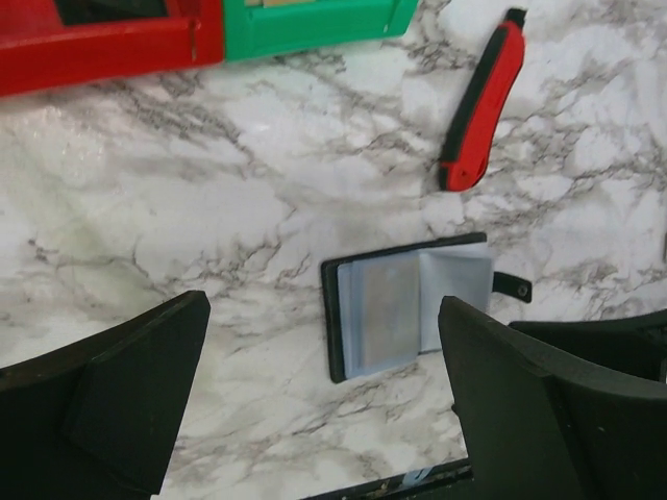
Query: At what distance from the camera does the spot at column 394, row 249 appear in inches?
Result: roughly 13.1 in
Query: Can you tell how far the spot at column 330, row 251 is from the camera in inches?
Result: roughly 12.3 in
Query: What's nearer the camera in this picture, the spot at column 19, row 450 or the spot at column 100, row 322?
Result: the spot at column 19, row 450
Query: Which lies at a shorter distance from the camera: the spot at column 385, row 283 or the spot at column 69, row 48?
Result: the spot at column 69, row 48
